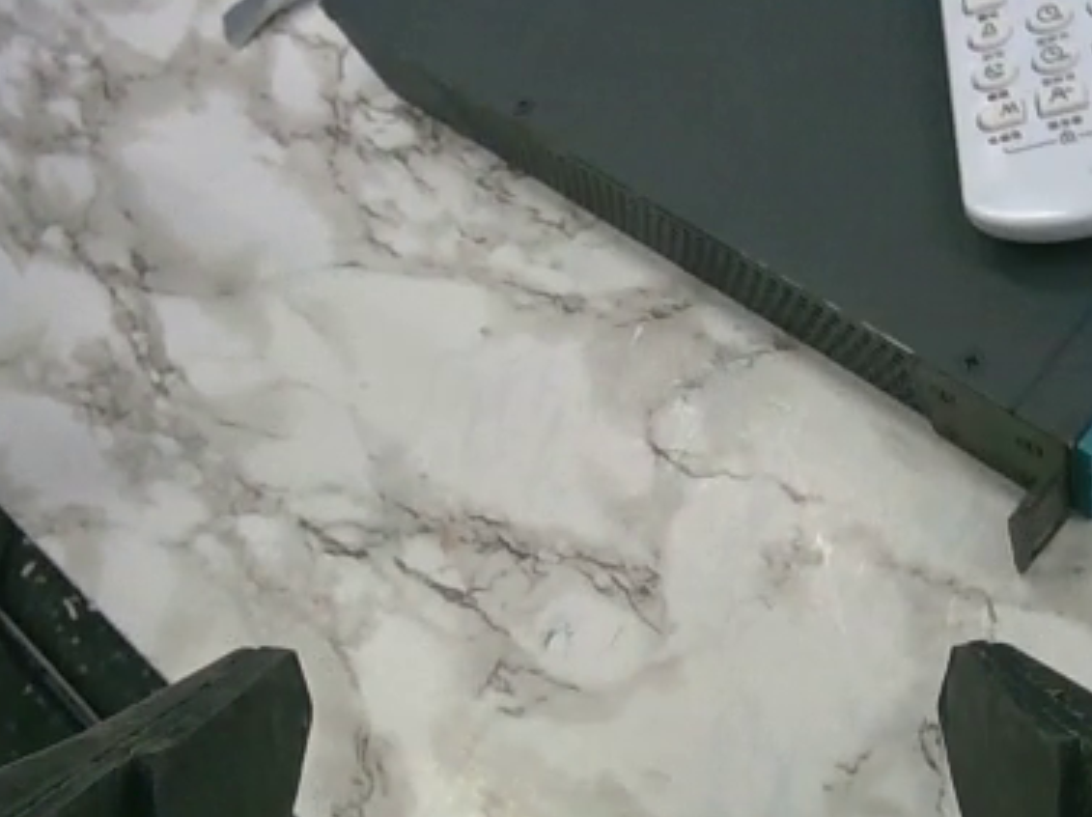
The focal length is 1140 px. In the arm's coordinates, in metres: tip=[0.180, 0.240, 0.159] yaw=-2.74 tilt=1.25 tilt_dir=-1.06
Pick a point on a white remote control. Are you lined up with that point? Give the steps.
White remote control: pixel (1061, 70)
Where the gripper would land, going straight down: (840, 804)
Offset right in the picture: about 0.073 m
Offset up in the picture: about 0.145 m
Picture right, in the arm's axes = (cos(yaw), sin(yaw)) = (cos(-2.74), sin(-2.74)) = (-0.920, -0.391)
Picture up, in the arm's axes = (-sin(yaw), cos(yaw)) = (0.391, -0.920)
Move = offset right * picture right + offset up * picture up = 0.073 * (-0.920, -0.391) + 0.145 * (0.391, -0.920) = (-0.010, -0.162) m
New position = tip + move = (0.180, 0.240) + (-0.010, -0.162) = (0.170, 0.078) m
Distance to move = sqrt((-0.010)^2 + (-0.162)^2) = 0.162 m
Lined up (within 0.02 m)? 0.162 >= 0.02, so no
